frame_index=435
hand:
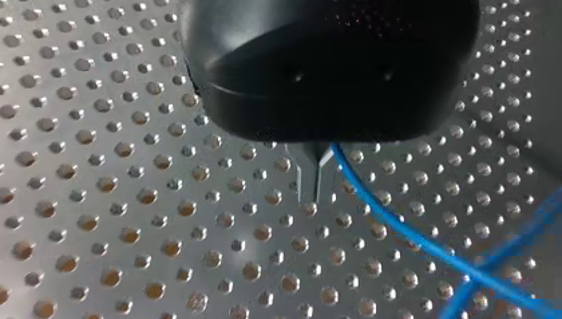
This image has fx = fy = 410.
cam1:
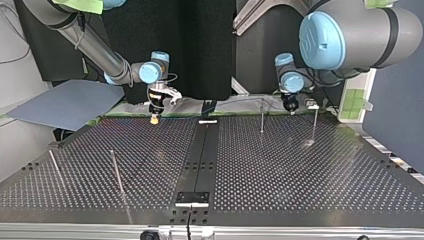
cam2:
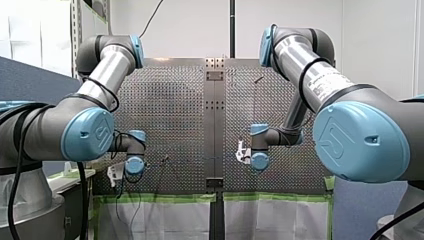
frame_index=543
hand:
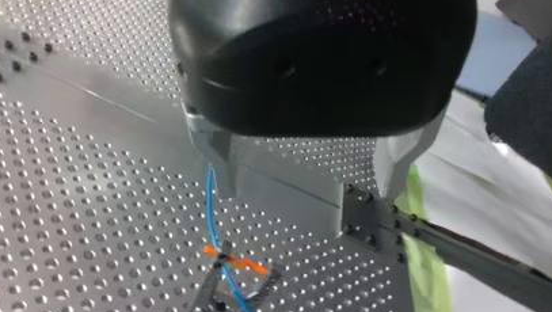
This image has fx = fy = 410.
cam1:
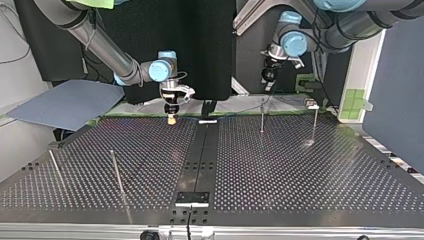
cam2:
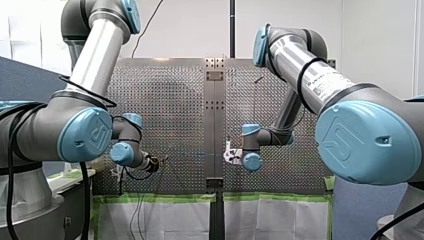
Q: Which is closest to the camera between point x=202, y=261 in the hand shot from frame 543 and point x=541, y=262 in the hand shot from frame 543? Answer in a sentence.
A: The nearer one is point x=202, y=261 in the hand shot from frame 543.
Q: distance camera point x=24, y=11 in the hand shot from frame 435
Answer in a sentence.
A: It's roughly 9.3in from the lens.
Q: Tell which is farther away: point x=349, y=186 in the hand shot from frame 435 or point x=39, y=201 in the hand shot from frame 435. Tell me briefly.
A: Point x=349, y=186 in the hand shot from frame 435.
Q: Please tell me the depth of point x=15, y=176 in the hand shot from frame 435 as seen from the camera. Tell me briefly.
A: Roughly 7.7in.
